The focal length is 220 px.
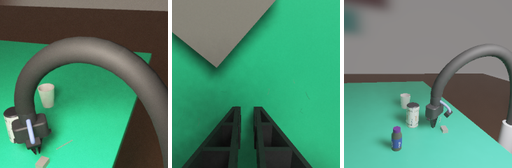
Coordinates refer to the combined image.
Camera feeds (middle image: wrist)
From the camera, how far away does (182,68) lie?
0.112 m

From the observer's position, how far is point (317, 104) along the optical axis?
0.120 m

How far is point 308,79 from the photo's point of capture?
11.3cm

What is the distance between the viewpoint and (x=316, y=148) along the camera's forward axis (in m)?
0.134
